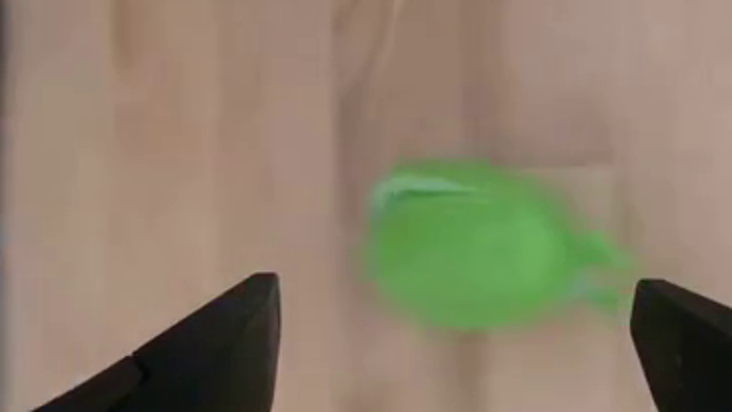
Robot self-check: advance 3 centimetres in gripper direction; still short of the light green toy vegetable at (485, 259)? yes
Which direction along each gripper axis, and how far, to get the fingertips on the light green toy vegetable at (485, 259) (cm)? In the end effector's own frame, reaching the light green toy vegetable at (485, 259) takes a move of 1.6 centimetres right, 2.2 centimetres down and 6.4 centimetres forward.
